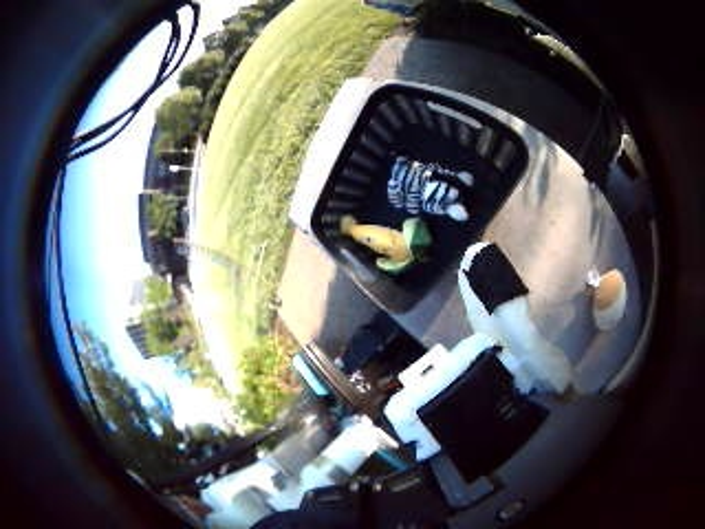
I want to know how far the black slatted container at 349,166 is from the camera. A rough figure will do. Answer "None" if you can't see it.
34 cm.

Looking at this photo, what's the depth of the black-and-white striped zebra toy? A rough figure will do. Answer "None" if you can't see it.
28 cm.

